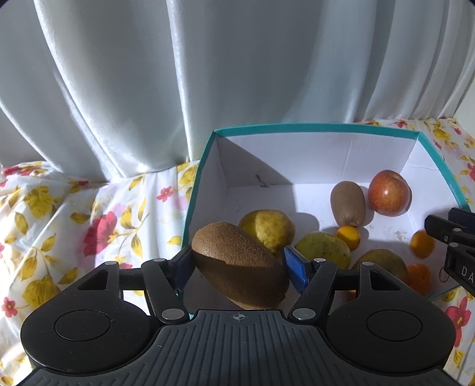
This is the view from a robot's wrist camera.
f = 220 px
Moving the red apple over to the brown kiwi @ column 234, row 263 requires a horizontal shift in the frame to the left.
To reach the floral cloth @ column 61, row 225, the red apple would have to move horizontally in the image, toward the left.
Distance to the camera of the floral cloth @ column 61, row 225, compared with the brown kiwi: farther.
